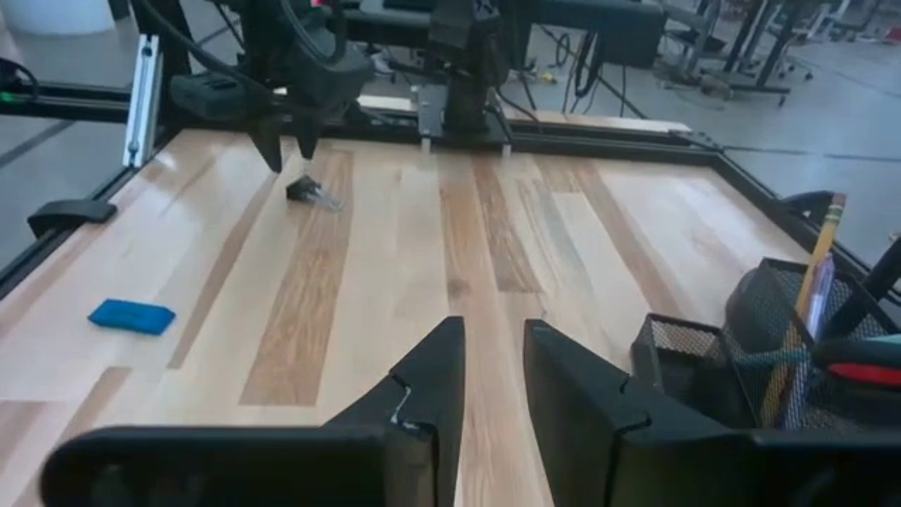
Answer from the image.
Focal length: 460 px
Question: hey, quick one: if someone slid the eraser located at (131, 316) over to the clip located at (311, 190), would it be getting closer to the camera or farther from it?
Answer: farther

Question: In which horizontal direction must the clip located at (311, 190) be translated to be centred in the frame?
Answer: right

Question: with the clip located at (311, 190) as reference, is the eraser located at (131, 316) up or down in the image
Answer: down

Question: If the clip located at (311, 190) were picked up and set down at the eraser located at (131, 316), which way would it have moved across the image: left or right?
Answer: left

